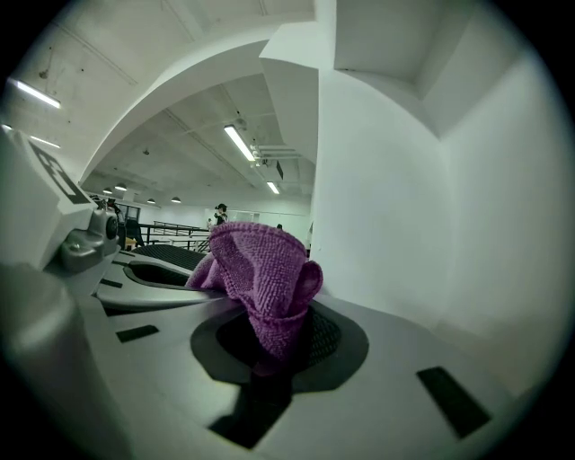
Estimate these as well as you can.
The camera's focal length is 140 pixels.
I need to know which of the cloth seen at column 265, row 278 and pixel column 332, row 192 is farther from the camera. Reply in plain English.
Between the cloth seen at column 265, row 278 and pixel column 332, row 192, the greater distance from the camera belongs to pixel column 332, row 192.
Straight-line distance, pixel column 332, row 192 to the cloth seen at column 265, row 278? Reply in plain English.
Straight-line distance, pixel column 332, row 192 to the cloth seen at column 265, row 278: 4.7 in.
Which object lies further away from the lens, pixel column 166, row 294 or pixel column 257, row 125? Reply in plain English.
Between pixel column 166, row 294 and pixel column 257, row 125, the more distant from the lens is pixel column 257, row 125.
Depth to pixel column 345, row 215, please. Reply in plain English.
Looking through the camera, pixel column 345, row 215 is about 5.6 in away.
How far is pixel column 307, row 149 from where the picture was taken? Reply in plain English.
In camera coordinates, pixel column 307, row 149 has a depth of 19.9 in.
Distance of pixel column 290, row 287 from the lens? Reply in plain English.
Pixel column 290, row 287 sits 3.1 in from the camera.
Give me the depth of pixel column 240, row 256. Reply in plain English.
Pixel column 240, row 256 is at a depth of 3.2 in.
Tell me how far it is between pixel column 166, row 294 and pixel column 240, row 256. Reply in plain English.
Between pixel column 166, row 294 and pixel column 240, row 256, the distance is 2.2 in.
